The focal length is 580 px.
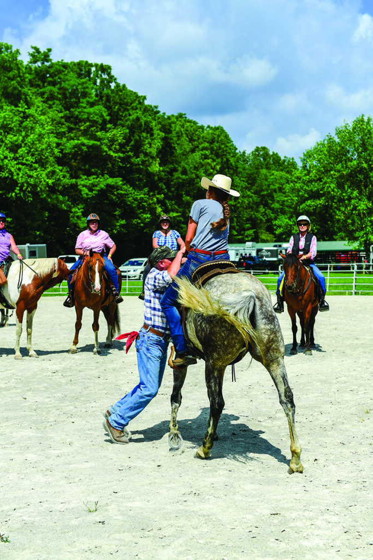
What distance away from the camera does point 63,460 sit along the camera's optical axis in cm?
580

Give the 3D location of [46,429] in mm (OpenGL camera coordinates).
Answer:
(-1674, -1781, -6875)

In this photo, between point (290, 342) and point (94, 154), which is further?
point (94, 154)

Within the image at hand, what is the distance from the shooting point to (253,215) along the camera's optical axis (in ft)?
242

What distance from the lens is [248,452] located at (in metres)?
6.02

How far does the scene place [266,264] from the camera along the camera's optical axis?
5441cm

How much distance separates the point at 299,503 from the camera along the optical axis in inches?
184

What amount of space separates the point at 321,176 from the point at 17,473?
56314 mm

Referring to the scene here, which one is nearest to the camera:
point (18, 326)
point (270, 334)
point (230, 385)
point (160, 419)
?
point (270, 334)

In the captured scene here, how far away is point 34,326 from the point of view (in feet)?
55.6

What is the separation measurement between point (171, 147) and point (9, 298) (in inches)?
1726

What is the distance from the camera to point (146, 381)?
6.16 meters

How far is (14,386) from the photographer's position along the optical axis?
9.15 metres

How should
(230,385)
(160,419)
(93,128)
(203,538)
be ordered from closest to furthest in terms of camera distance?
(203,538) < (160,419) < (230,385) < (93,128)

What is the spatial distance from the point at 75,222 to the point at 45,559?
3836cm

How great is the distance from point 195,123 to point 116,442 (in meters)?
66.8

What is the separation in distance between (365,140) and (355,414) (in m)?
45.2

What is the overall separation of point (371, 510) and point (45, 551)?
8.14 ft

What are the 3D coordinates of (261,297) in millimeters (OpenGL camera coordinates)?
(737, -174, -5637)

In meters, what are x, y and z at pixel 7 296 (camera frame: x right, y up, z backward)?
(-3.67, -0.34, -11.83)

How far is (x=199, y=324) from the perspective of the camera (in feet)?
19.2

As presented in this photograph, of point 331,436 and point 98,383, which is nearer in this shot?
point 331,436

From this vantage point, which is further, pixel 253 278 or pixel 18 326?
pixel 18 326
